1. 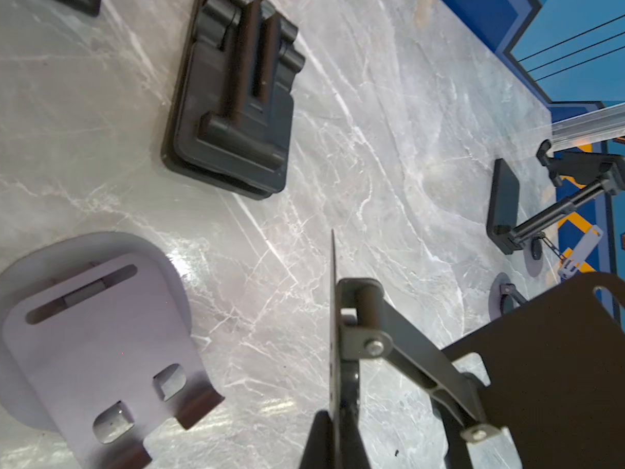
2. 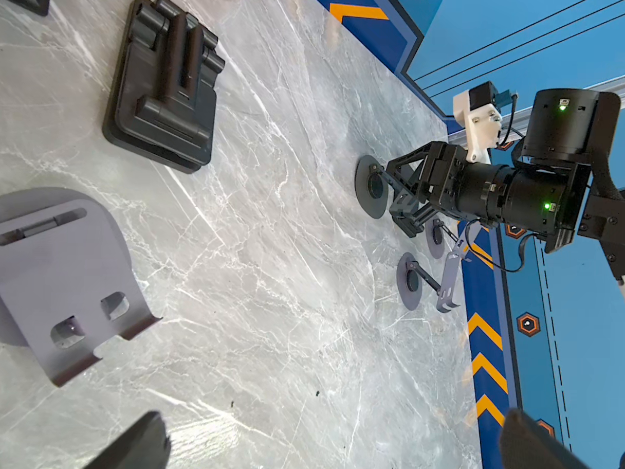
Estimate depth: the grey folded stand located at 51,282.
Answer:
Somewhere near 19.7 cm.
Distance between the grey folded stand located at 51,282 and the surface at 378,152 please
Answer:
It's about 44.0 cm.
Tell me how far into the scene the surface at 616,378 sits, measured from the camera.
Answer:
59.9 cm or so.
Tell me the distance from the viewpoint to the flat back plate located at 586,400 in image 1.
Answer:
9.4 cm.
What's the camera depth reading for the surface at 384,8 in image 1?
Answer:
About 33.8 cm.
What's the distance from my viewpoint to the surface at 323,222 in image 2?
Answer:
Close to 40.8 cm.
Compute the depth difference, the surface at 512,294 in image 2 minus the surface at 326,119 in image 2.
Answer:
It's 28.7 cm farther away.
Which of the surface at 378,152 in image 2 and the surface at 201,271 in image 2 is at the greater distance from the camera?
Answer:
The surface at 378,152 in image 2.
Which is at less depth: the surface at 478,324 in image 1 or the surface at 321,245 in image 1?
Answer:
The surface at 321,245 in image 1 is in front.
